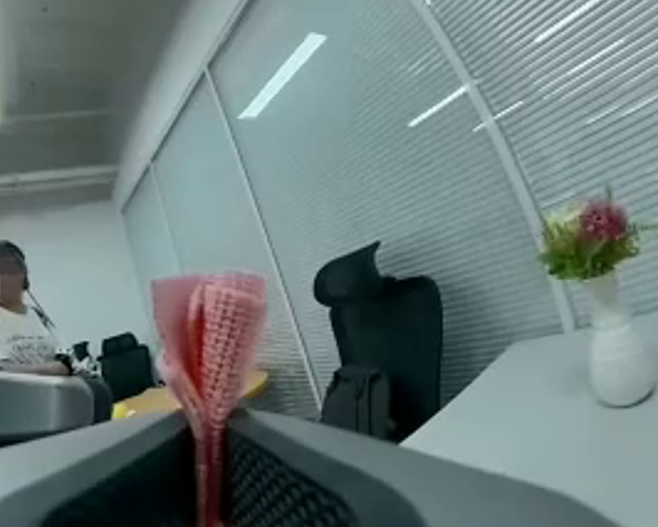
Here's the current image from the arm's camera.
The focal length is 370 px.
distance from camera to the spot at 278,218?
1.83 meters.
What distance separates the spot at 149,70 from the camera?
2.53 meters.
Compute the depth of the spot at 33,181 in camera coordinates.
2.82 meters.
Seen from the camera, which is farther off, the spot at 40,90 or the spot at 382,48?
The spot at 40,90.
